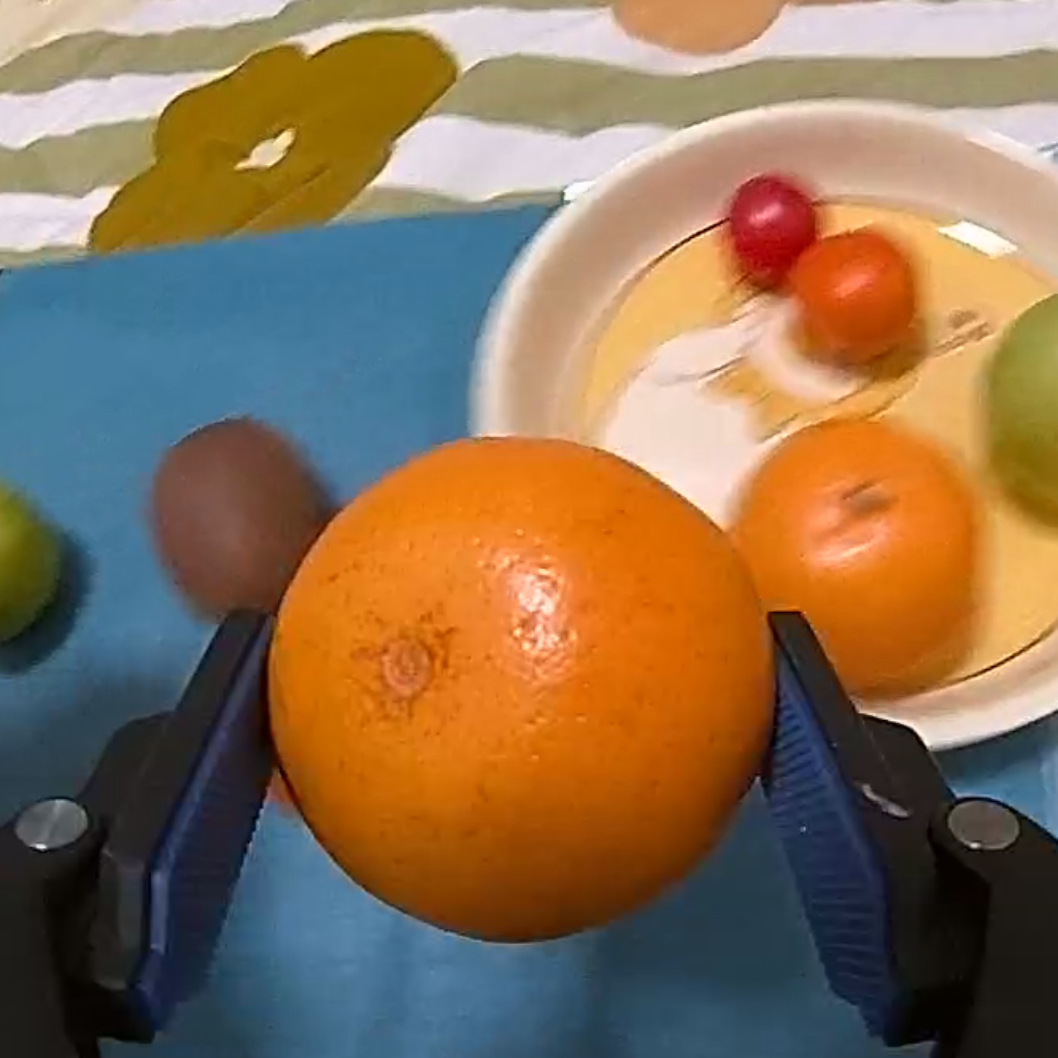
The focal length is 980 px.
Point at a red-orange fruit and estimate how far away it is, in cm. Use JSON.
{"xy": [855, 289], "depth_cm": 25.0}
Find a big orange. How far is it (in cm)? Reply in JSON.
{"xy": [520, 685], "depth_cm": 9.1}
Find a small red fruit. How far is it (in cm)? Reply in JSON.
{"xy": [772, 221], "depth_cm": 27.5}
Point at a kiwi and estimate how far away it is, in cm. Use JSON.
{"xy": [235, 509], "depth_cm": 25.3}
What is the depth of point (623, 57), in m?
0.672
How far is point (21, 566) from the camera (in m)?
0.262
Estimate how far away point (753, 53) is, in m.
0.656
